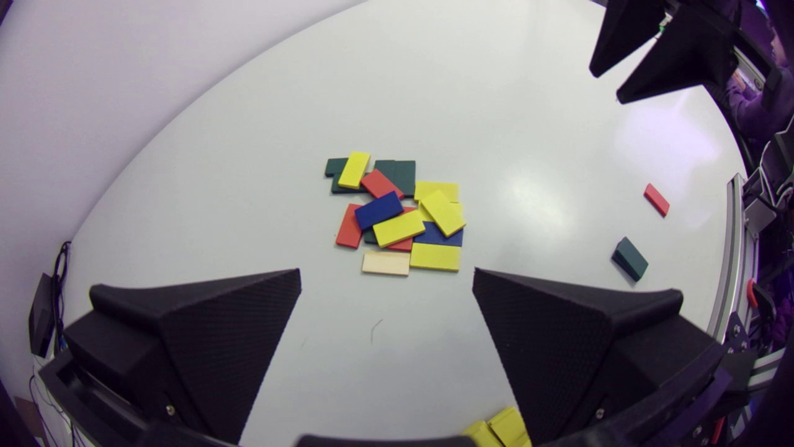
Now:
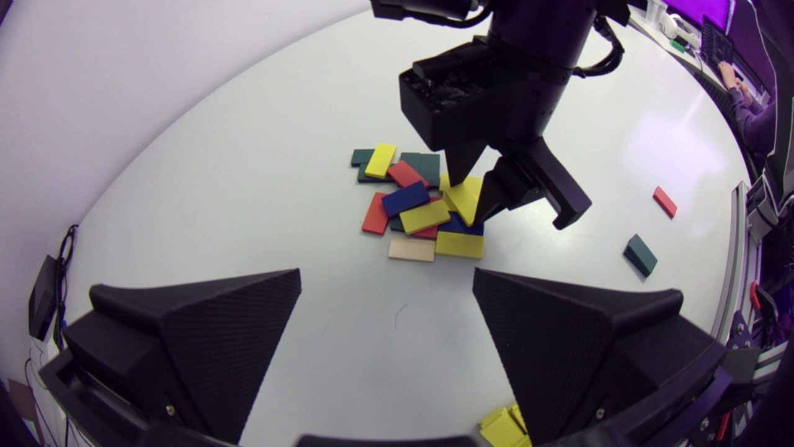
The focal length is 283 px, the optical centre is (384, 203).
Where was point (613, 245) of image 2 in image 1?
[601, 249]
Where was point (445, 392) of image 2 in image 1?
[423, 406]
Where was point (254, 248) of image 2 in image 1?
[233, 264]
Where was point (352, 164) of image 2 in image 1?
[326, 174]
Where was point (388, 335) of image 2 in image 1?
[364, 350]
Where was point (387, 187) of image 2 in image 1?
[361, 198]
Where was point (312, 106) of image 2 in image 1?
[287, 114]
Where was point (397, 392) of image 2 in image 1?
[375, 405]
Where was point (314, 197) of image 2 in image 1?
[289, 210]
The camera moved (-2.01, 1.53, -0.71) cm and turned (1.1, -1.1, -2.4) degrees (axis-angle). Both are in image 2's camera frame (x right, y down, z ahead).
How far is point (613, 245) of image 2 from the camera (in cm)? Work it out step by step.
Match in image 1: (601, 249)
Lens distortion: too large to triangulate
Depth by eye ≈ 21.2 cm
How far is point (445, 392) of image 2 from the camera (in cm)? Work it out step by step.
Match in image 1: (423, 406)
Lens distortion: too large to triangulate
Depth by eye ≈ 17.9 cm
